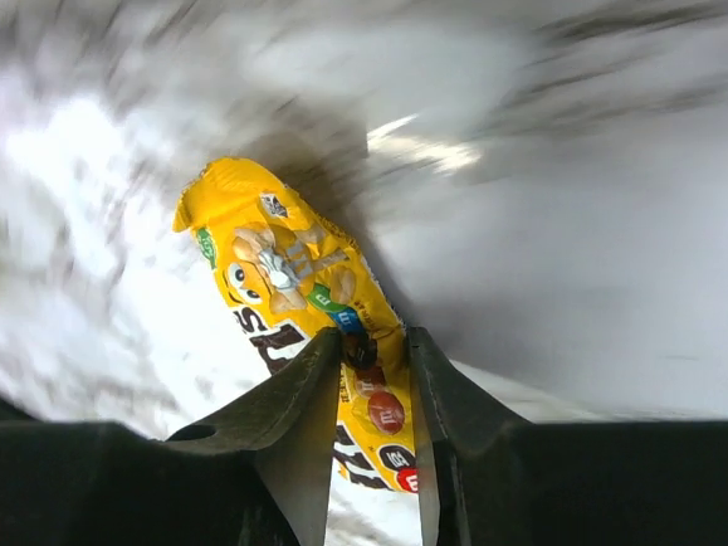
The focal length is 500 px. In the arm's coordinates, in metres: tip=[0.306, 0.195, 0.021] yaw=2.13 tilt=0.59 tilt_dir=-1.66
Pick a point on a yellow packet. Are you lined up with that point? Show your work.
Yellow packet: at (294, 276)
Where the gripper would land: (374, 337)
Offset right in the image ≈ -0.018 m
Offset up in the image ≈ 0.023 m
Image right, in the arm's axes = (cos(yaw), sin(yaw)) = (cos(2.13), sin(2.13)) = (-0.531, 0.848)
Image up, in the arm's axes = (-sin(yaw), cos(yaw)) = (-0.848, -0.531)
Move = offset right · image right + offset up · image up = -0.018 · (-0.531, 0.848) + 0.023 · (-0.848, -0.531) = (-0.010, -0.027) m
Goal = tip + move = (0.306, 0.195) + (-0.010, -0.027) = (0.296, 0.168) m
Length of the move = √((-0.010)² + (-0.027)²) = 0.029 m
Lined up (within 0.02 m)? 0.029 ≥ 0.02, so no
